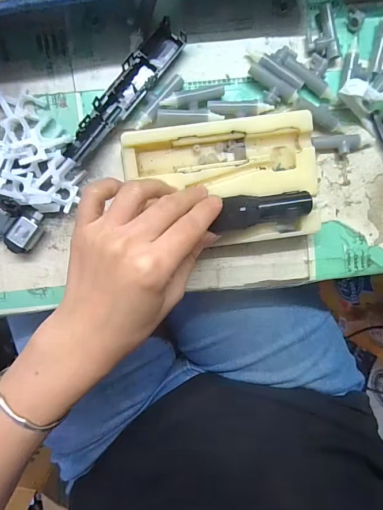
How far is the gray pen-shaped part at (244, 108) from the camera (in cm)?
24.5
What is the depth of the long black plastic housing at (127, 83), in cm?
24.3
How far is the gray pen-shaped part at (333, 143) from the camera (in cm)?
25.9
